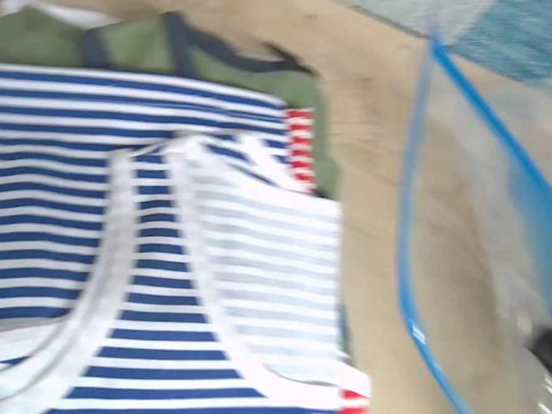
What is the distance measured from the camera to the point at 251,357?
24.1 cm

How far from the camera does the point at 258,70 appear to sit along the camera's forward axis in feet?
1.064

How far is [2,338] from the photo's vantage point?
0.190 metres

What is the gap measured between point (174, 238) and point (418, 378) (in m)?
0.221

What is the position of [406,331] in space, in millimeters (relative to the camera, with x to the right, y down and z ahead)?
(102, 94, 341)

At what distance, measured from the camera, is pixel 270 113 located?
0.295 meters

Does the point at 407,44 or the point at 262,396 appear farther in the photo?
the point at 407,44

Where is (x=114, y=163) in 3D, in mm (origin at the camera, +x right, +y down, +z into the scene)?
(-100, -25, 248)

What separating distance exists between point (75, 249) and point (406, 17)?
42.1 centimetres

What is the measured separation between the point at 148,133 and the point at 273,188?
0.286ft

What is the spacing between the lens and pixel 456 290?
1.248 ft

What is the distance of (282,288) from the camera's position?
265 millimetres

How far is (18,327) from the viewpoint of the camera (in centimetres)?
19.5

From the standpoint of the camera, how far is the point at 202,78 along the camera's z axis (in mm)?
301

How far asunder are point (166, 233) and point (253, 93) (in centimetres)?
11.1

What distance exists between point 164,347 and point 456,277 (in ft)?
0.897

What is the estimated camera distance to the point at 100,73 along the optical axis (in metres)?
0.255

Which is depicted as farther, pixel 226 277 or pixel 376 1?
pixel 376 1

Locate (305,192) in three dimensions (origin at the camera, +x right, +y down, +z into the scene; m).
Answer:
(0.019, -0.009, 0.293)

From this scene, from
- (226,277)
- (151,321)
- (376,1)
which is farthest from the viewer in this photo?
(376,1)

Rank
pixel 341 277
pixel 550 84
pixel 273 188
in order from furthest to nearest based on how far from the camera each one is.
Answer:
pixel 550 84 > pixel 341 277 > pixel 273 188

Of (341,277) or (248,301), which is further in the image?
(341,277)

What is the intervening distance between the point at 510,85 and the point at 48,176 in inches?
20.23
